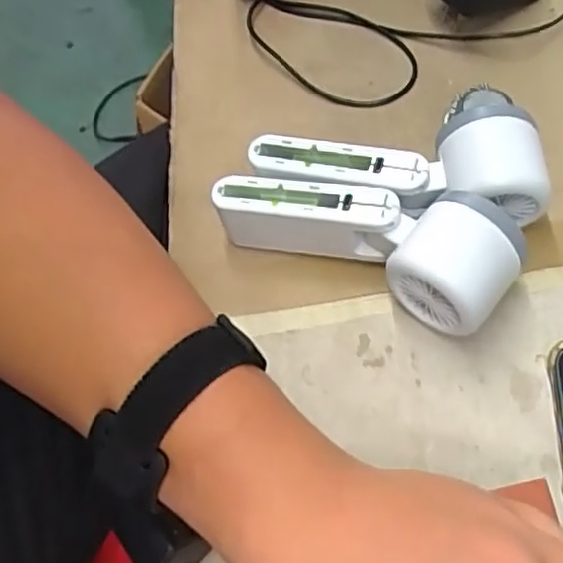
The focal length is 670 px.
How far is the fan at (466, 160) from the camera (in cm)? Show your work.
Endpoints: (252, 141), (551, 185)
Real size ~ 17.1 cm
Size in pixels = sqrt((551 - 252)**2 + (185 - 141)**2) = 302 px
Depth = focal length * real size / size in pixels = 670 * 17.1 / 302 = 37.9 cm
